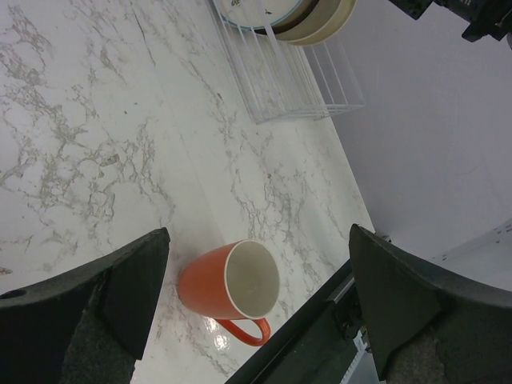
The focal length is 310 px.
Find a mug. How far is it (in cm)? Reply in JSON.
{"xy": [209, 283], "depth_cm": 31.9}
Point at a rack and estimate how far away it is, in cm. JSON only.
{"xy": [285, 90], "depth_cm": 70.6}
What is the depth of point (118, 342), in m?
0.096
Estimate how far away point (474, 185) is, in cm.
74.2
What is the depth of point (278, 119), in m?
0.645
